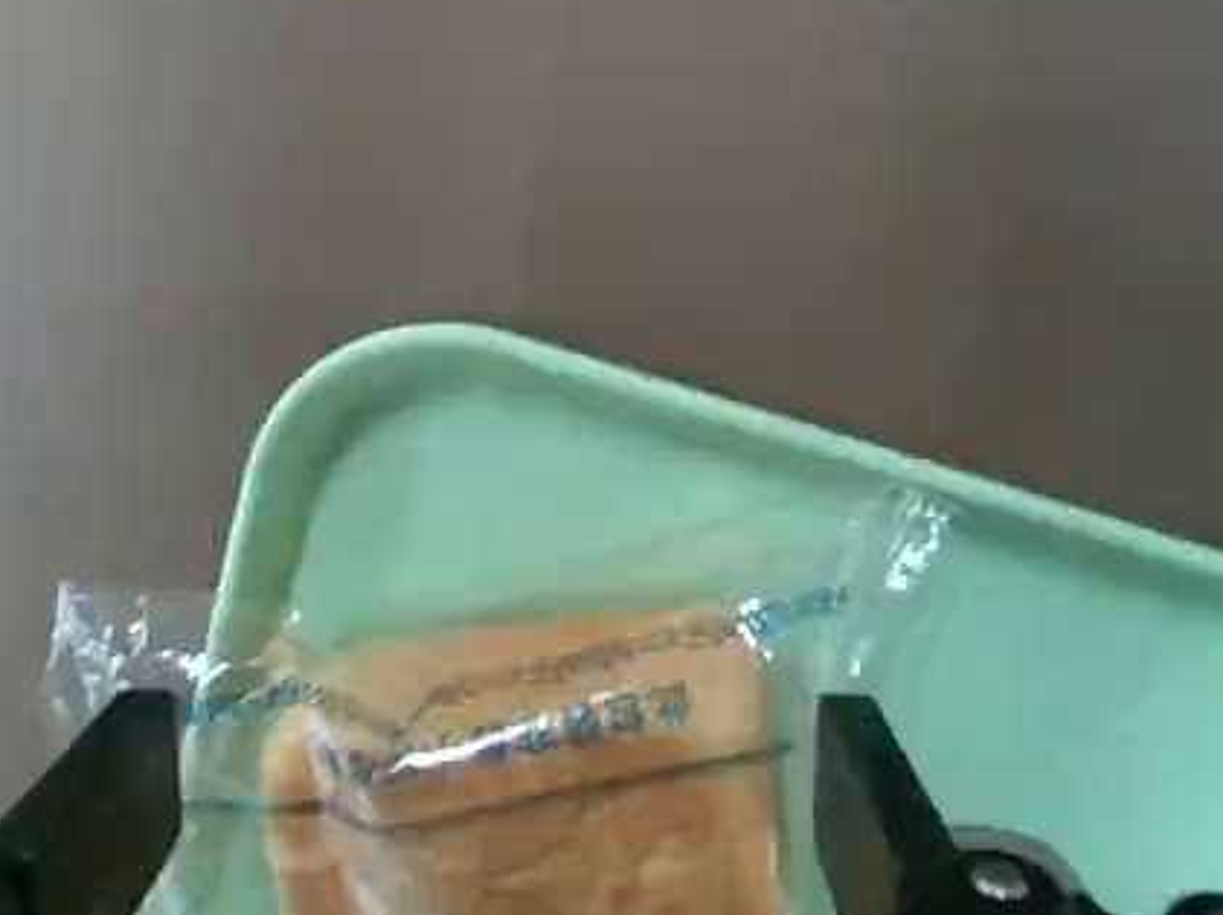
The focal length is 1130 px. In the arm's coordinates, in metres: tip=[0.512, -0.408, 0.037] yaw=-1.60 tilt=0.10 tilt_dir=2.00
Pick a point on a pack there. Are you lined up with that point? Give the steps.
Pack there: at (515, 800)
Spot straight below the gripper: (531, 625)
Offset right in the picture ≈ -0.001 m
Offset up in the picture ≈ -0.024 m
Picture right, in the arm's axes = (cos(yaw), sin(yaw)) = (cos(-1.60), sin(-1.60)) = (-0.029, -1.000)
Picture up, in the arm's axes = (-sin(yaw), cos(yaw)) = (1.000, -0.029)
Move = offset right * picture right + offset up * picture up = -0.001 * (-0.029, -1.000) + (-0.024) * (1.000, -0.029) = (-0.024, 0.002) m
Target = tip + move = (0.512, -0.408) + (-0.024, 0.002) = (0.488, -0.406) m
Length of the move = sqrt((-0.024)^2 + 0.002^2) = 0.024 m
Lined up (within 0.02 m)? 0.024 >= 0.02, so no
